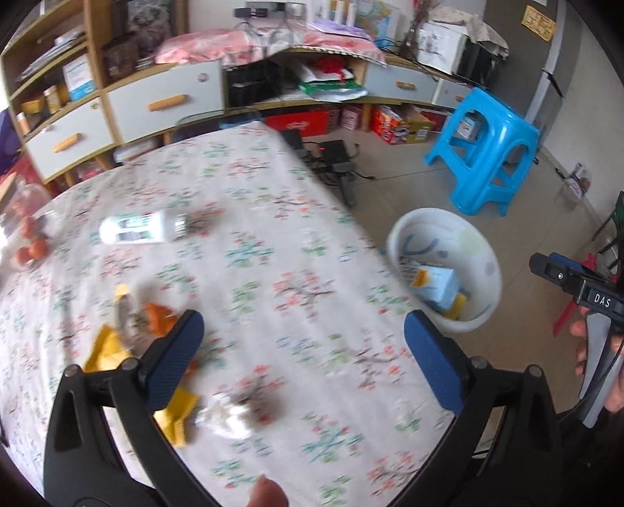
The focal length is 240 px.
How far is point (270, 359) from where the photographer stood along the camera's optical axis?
0.185 metres

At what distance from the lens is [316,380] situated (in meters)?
0.176

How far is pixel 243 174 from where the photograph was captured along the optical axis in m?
0.313

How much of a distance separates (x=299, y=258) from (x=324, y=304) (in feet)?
0.177

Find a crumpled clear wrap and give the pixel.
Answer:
(234, 413)

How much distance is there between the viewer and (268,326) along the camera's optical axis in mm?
202

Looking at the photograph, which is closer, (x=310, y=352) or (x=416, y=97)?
(x=310, y=352)

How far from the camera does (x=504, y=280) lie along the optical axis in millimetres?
627

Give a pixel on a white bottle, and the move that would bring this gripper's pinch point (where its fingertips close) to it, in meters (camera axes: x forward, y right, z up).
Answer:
[137,230], offset (0.082, -0.178, 0.050)

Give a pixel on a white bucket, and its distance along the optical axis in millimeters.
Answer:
(484, 250), 292 millimeters

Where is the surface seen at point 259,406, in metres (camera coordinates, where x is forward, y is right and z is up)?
(0.160, -0.035, -0.131)

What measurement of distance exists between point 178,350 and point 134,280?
188 millimetres

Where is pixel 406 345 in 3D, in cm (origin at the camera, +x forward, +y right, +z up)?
(19.6, 9.7, -9.4)

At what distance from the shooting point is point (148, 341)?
0.179 metres

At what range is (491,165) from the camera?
2.075 feet

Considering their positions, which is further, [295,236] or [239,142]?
[239,142]

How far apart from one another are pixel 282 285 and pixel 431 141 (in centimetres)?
130.2

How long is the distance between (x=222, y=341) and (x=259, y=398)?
0.195 ft

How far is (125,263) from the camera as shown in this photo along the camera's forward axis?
22.2 centimetres

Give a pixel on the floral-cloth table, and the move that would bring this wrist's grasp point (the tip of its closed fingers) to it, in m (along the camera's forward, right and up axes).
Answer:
(273, 234), offset (0.130, -0.032, 0.047)

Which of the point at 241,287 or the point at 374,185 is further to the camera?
the point at 374,185
